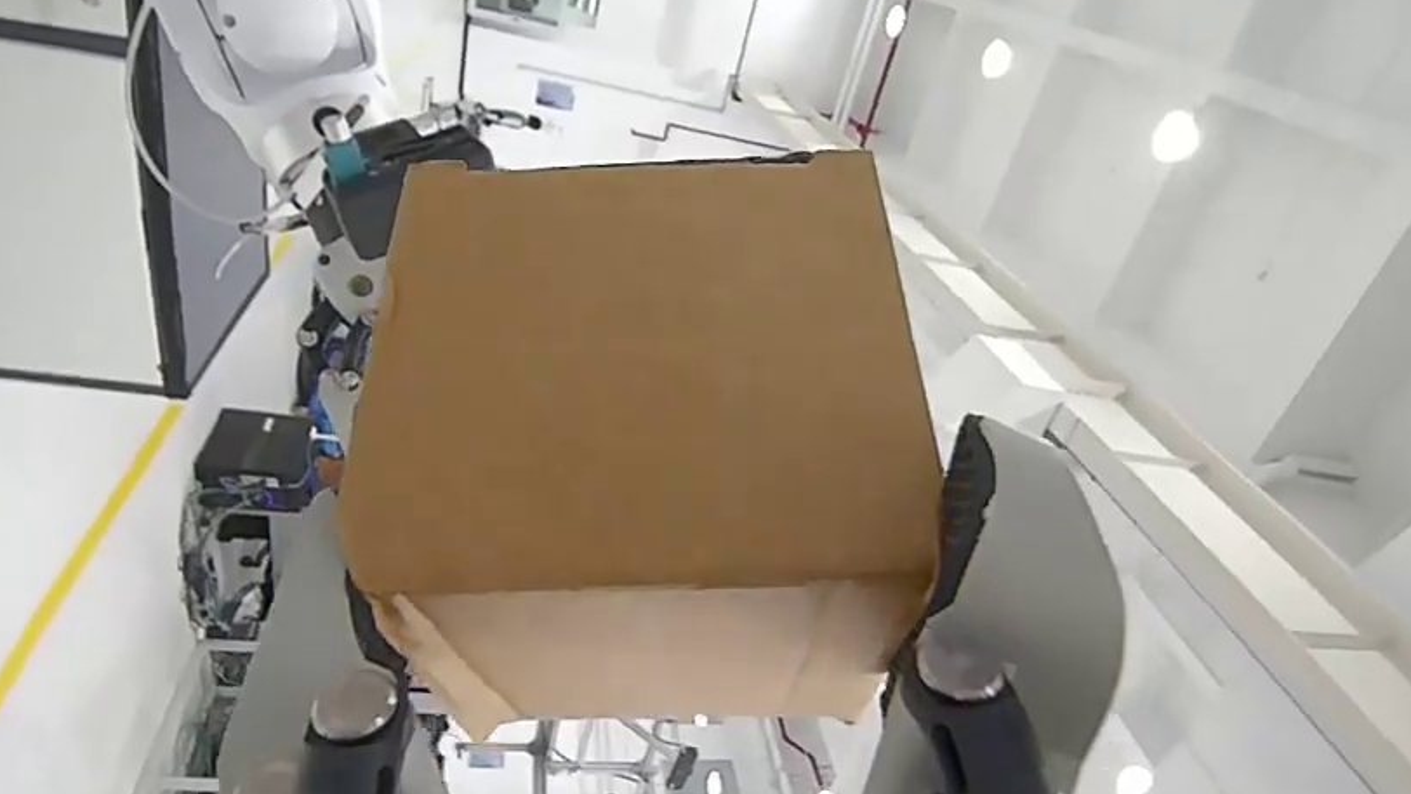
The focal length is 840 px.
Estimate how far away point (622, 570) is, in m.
0.10
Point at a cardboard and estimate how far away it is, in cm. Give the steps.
Location: (643, 464)
Endpoints: (348, 453), (931, 435)
Size in pixels = sqrt((931 - 348)^2 + (453 - 435)^2) = 583 px
True size ≈ 7.3 cm
Depth = focal length * true size / size in pixels = 840 * 7.3 / 583 = 10.5 cm
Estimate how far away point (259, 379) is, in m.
4.44
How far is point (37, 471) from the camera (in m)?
2.38
